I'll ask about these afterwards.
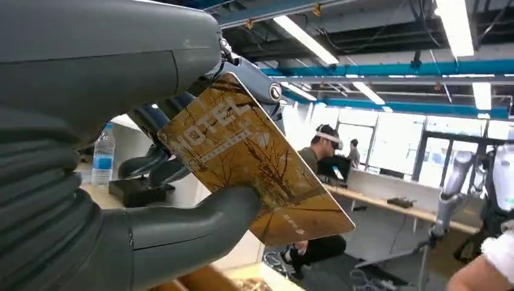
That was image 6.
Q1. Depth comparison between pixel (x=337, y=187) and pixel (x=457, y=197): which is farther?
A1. pixel (x=337, y=187)

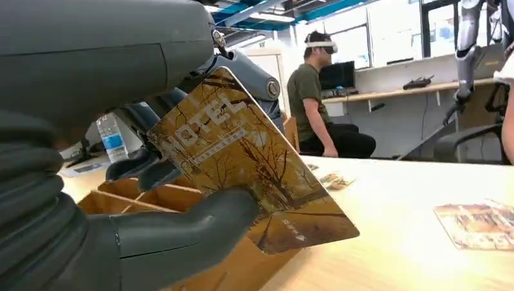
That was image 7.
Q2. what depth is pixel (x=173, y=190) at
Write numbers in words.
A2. twenty-four centimetres

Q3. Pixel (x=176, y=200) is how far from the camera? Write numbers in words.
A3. twenty-four centimetres

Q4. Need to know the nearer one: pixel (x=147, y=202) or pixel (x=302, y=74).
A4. pixel (x=147, y=202)

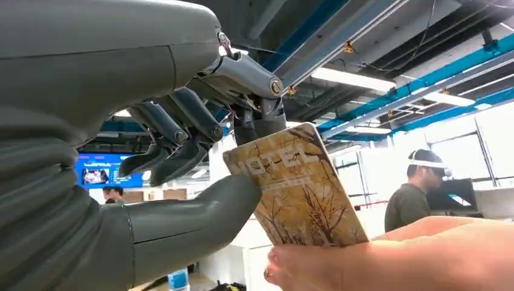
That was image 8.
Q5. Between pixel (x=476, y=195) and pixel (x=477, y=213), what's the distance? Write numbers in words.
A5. thirteen centimetres

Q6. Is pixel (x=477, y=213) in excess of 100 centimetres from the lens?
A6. yes

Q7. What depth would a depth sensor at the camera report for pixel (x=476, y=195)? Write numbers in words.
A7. one hundred seventy-five centimetres

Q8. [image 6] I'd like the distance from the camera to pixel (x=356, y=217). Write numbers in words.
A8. two hundred seventeen centimetres

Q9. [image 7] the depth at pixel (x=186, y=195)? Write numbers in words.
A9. twenty-three centimetres

